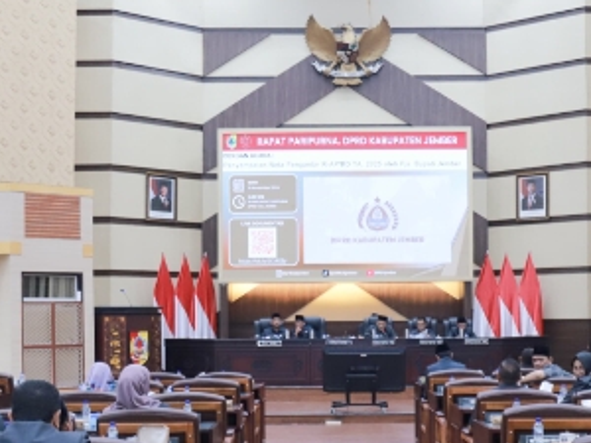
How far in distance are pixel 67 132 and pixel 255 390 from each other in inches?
335

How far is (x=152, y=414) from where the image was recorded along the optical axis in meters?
4.36

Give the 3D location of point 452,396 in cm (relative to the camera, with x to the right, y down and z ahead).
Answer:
(115, 129, 652)

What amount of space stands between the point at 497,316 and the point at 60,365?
7171 mm

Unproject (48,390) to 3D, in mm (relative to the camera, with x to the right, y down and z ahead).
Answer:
(-792, 546, 2905)

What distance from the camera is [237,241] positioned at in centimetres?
1594

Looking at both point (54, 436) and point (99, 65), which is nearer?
point (54, 436)

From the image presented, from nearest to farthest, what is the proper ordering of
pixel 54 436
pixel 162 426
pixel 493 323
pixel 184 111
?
pixel 54 436, pixel 162 426, pixel 493 323, pixel 184 111

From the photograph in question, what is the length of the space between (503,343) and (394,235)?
9.19 feet

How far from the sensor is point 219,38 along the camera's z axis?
17715mm

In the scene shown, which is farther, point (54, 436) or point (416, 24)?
point (416, 24)

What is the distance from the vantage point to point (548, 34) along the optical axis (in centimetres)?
1677

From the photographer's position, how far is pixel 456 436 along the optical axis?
631 centimetres

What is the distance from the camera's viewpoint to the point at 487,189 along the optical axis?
1722 cm

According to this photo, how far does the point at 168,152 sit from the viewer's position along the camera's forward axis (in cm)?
1714

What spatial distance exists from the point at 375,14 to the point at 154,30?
4166 millimetres

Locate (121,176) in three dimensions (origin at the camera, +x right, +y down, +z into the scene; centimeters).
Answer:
(-311, -78, 1658)

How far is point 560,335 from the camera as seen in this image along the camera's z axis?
16.1 m

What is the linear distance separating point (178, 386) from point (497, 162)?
11585 mm

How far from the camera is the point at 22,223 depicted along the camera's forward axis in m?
14.5

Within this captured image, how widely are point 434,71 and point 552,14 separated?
2351 mm

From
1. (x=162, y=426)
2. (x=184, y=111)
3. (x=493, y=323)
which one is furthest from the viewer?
(x=184, y=111)

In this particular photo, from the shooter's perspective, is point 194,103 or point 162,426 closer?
point 162,426
